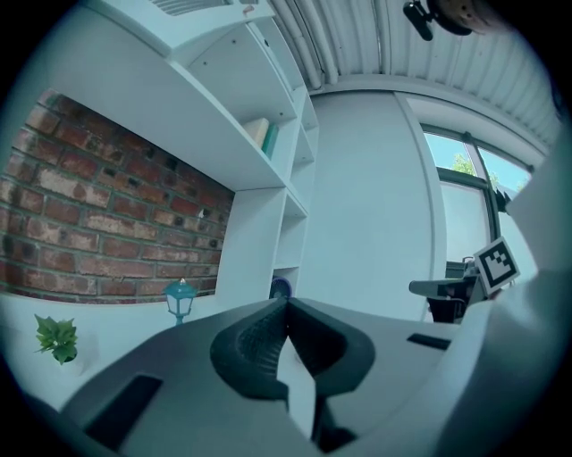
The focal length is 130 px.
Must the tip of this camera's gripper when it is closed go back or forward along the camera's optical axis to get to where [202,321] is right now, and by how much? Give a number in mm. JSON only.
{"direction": "back", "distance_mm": 49}

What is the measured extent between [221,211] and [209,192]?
106 millimetres

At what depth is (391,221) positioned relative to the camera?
25.43 inches

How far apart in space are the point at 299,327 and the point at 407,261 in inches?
31.97

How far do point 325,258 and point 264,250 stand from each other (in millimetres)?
427

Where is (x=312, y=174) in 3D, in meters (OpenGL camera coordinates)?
(0.149, 0.304, -0.723)

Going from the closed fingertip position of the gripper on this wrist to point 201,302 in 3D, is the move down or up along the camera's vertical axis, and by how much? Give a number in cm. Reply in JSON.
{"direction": "down", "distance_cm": 21.6}

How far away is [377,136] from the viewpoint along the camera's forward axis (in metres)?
0.79

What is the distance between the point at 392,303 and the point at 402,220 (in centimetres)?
46.3

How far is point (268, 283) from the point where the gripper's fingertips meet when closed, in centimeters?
30.0

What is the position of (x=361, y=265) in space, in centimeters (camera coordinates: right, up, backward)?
(39.9, -19.7, -64.6)

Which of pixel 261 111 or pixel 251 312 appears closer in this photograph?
pixel 251 312

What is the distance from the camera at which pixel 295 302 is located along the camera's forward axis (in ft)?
0.32

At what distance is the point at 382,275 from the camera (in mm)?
599

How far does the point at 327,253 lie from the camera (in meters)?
0.72

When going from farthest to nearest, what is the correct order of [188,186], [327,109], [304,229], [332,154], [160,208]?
1. [327,109]
2. [332,154]
3. [304,229]
4. [188,186]
5. [160,208]

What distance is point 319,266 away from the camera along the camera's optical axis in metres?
0.71

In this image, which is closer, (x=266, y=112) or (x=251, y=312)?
(x=251, y=312)

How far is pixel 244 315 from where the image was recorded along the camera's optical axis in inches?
2.89

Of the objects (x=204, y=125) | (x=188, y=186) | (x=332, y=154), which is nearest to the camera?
(x=204, y=125)

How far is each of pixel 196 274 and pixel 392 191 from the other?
1.11 m

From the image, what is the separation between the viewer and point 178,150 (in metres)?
0.28

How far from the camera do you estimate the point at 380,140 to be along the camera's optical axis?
77.5 centimetres

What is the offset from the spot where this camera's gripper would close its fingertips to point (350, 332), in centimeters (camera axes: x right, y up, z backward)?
(2.4, 0.2, 5.7)

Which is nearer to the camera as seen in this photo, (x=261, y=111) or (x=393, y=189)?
(x=261, y=111)

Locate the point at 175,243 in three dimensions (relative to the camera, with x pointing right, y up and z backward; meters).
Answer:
(-0.392, -0.053, -0.402)

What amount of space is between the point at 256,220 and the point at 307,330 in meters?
0.40
